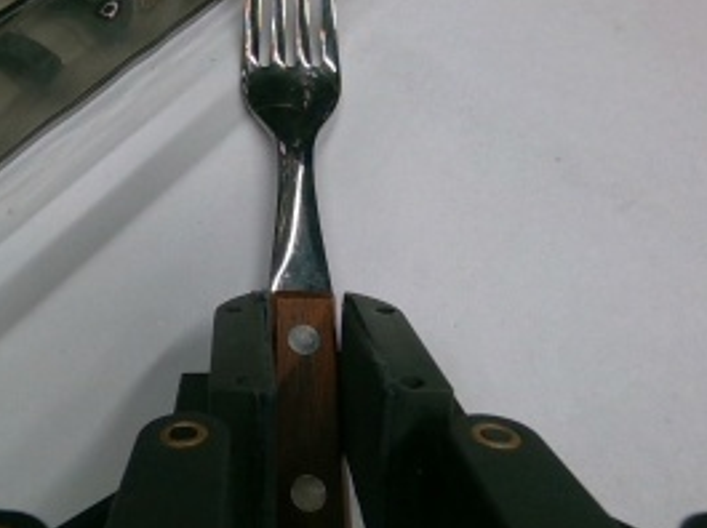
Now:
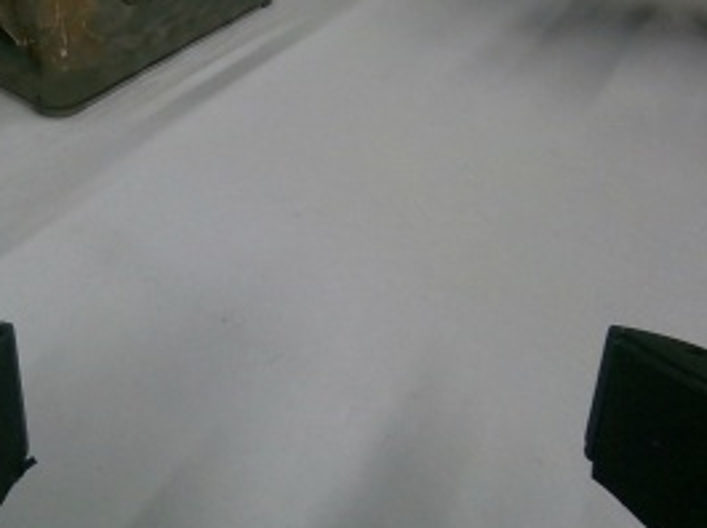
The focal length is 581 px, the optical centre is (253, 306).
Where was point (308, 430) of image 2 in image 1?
[677, 289]
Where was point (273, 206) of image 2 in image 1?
[588, 17]
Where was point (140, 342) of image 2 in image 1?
[468, 183]
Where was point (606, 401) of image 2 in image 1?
on the gripper
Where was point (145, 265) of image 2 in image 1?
[453, 91]
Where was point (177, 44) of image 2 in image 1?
out of view
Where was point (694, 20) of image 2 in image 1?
out of view
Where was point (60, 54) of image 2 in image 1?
out of view
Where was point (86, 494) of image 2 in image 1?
[448, 351]
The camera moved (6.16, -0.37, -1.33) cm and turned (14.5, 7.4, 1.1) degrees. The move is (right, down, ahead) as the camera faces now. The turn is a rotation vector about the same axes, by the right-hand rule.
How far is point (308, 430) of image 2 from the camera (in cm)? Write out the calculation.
Match in image 1: (677, 289)
Lens distortion: small
Without the rotation = (677, 289) rotated by (-14.5, -7.4, -1.1) degrees = (580, 427)
Parallax in x = 580 - 308 = 272 px
Pixels from centre = 580 - 253 = 327 px
Depth = (focal length * move right - pixels from centre * move ahead) / parallax = (581 * 6.16 - 327 * (-1.33)) / 272 = (3578.96 - (-434.91)) / 272 = 4013.87 / 272 = 14.8 cm
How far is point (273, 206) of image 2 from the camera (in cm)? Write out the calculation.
Match in image 1: (588, 17)
Lens distortion: small
Without the rotation = (588, 17) rotated by (-14.5, -7.4, -1.1) degrees = (468, 190)
Parallax in x = 468 - 273 = 195 px
Pixels from centre = 468 - 253 = 215 px
Depth = (focal length * move right - pixels from centre * move ahead) / parallax = (581 * 6.16 - 215 * (-1.33)) / 195 = (3578.96 - (-285.95)) / 195 = 3864.91 / 195 = 19.8 cm
